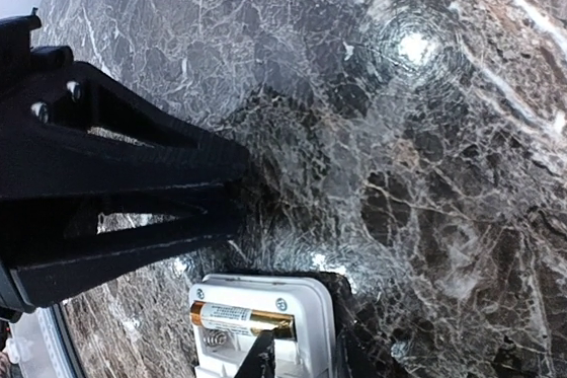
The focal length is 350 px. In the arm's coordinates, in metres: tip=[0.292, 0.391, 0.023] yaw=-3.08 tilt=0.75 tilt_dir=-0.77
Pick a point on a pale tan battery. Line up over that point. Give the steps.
Pale tan battery: at (236, 320)
Spot straight below the gripper: (305, 343)
Error right in the picture ≈ -0.022 m
Error up in the picture ≈ 0.004 m
Picture right, in the arm's axes = (cos(yaw), sin(yaw)) = (cos(-3.08), sin(-3.08)) = (-0.998, -0.062)
Picture up, in the arm's axes = (-sin(yaw), cos(yaw)) = (0.062, -0.998)
Move = error right * picture right + error up * picture up = -0.022 * (-0.998, -0.062) + 0.004 * (0.062, -0.998) = (0.022, -0.003) m
Goal = tip + move = (0.292, 0.391) + (0.022, -0.003) = (0.314, 0.388) m
Distance to move = sqrt(0.022^2 + (-0.003)^2) = 0.022 m
Lined up already (within 0.02 m)? 0.022 >= 0.02, so no
